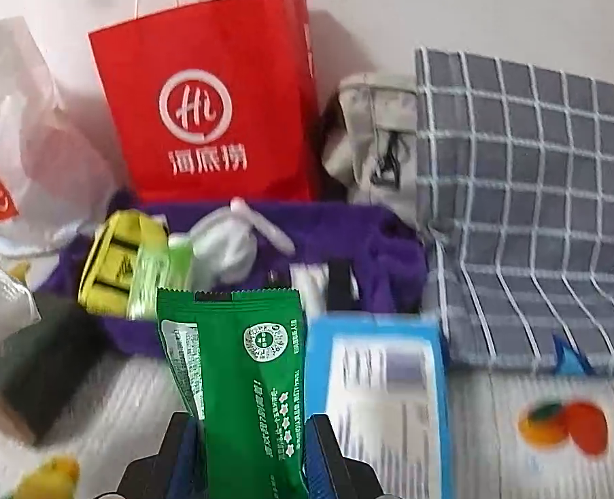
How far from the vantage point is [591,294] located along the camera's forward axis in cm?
35.7

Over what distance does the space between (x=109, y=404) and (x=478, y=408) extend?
290 mm

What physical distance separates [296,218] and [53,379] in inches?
11.93

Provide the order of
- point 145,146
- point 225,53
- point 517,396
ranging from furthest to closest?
1. point 145,146
2. point 225,53
3. point 517,396

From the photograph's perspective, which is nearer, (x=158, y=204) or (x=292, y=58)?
(x=292, y=58)

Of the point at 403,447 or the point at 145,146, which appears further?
the point at 145,146

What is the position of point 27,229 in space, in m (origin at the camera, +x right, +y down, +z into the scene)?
(-0.358, -0.040, 0.459)

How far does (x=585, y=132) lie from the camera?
35.9 centimetres

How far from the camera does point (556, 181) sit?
36.8 centimetres

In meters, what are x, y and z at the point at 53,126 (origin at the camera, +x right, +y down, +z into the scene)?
(-0.305, -0.168, 0.439)

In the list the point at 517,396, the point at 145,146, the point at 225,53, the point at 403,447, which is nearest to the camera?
the point at 403,447

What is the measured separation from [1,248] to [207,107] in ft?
1.251

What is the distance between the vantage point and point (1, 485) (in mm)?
221

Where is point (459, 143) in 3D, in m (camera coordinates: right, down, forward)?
(0.141, -0.101, 0.361)

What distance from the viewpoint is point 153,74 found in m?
0.419

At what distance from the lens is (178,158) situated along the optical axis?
0.473m

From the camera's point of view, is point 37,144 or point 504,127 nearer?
point 504,127

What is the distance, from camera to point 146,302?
34.1 centimetres

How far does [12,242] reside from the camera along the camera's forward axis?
49.1 cm

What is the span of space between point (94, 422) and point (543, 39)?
2.180 ft

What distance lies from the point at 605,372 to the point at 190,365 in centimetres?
33.3

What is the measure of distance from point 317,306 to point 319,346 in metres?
0.086

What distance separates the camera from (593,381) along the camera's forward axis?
283 millimetres
